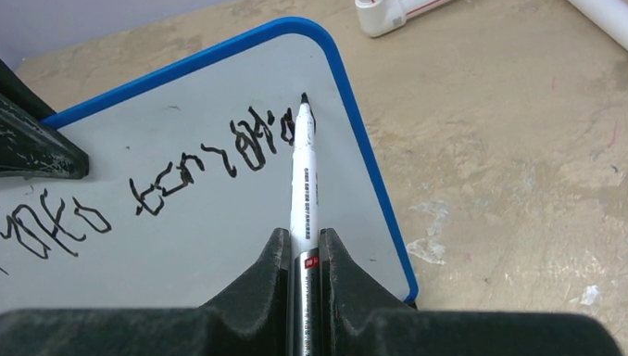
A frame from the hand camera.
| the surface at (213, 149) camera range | 19.9 centimeters |
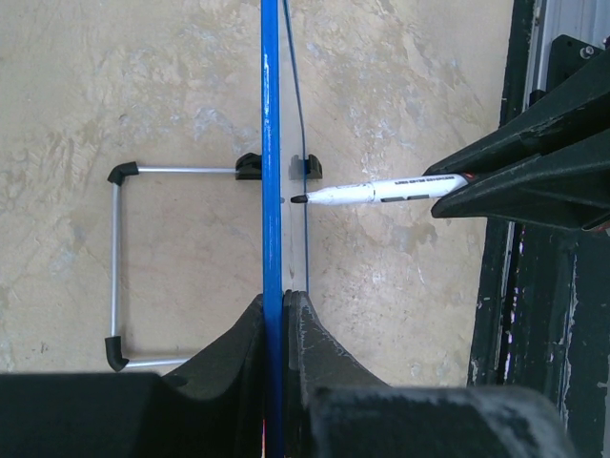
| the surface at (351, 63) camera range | 38.9 centimeters |
